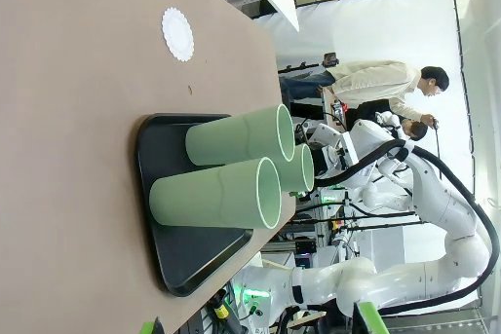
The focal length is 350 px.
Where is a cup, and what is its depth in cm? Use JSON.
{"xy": [258, 133], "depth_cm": 47.9}
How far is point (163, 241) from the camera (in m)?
0.474
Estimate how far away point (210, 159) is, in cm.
51.9
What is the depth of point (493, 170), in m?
4.088
